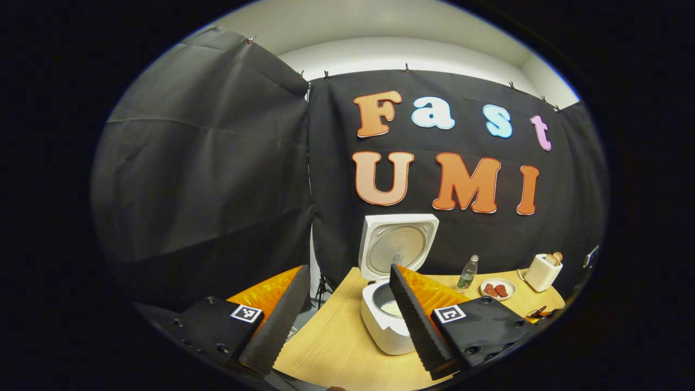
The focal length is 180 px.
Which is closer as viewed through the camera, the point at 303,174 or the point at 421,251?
the point at 421,251

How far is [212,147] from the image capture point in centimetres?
43.6

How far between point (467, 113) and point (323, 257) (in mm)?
1349

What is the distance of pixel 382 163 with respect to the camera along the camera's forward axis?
0.901 metres

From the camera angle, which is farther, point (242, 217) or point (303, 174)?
point (303, 174)

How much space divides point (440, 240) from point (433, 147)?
54.0 centimetres

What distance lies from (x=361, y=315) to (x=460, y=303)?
21.77 inches

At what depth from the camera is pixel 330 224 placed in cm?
109.7

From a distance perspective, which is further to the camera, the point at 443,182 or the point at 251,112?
the point at 443,182

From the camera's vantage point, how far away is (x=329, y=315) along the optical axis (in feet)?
1.636

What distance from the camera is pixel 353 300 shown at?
0.608 meters

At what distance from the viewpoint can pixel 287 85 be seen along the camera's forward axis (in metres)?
0.786

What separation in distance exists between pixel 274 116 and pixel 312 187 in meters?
0.542

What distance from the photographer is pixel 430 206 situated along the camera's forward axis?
0.804 metres

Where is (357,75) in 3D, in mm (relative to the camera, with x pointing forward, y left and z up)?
(900, -57, 931)

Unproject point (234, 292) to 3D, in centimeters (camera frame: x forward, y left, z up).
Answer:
(47.6, 45.2, -42.9)

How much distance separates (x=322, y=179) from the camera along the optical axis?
1.059 metres

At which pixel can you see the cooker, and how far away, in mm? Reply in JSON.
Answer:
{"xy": [388, 326], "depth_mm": 300}
